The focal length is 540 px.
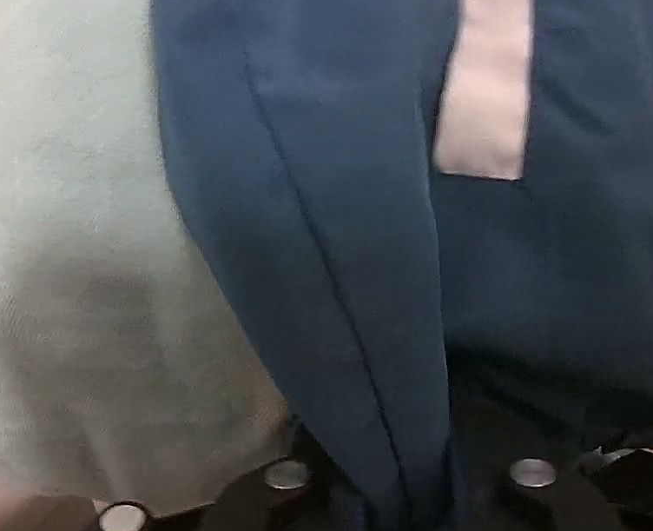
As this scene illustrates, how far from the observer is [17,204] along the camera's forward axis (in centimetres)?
12.0

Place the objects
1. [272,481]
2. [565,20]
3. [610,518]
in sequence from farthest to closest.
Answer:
[565,20], [272,481], [610,518]

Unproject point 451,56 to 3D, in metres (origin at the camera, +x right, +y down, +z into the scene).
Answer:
(0.026, -0.045, 0.106)

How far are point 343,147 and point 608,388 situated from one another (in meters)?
0.087

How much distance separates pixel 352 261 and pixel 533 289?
0.148 ft

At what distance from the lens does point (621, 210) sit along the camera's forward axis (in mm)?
106

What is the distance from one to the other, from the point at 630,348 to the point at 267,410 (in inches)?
3.61

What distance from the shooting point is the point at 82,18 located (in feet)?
0.406

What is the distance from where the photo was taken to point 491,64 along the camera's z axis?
0.349 ft

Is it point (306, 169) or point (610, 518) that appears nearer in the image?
point (610, 518)

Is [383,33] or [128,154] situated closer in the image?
[383,33]

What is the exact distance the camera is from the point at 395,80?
0.097 metres

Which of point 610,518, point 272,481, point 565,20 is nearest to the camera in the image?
point 610,518

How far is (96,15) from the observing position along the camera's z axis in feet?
0.408

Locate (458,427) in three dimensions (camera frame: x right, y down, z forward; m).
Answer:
(0.024, 0.030, 0.094)

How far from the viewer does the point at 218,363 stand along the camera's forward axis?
0.418 feet

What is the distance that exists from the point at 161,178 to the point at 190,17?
39 millimetres

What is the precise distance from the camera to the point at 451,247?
0.109 m

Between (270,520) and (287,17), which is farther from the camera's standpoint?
(287,17)

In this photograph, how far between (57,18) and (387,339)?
123 mm

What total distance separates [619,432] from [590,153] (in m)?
0.077

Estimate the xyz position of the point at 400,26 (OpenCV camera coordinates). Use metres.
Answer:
(0.014, -0.048, 0.099)

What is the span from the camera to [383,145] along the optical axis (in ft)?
0.311
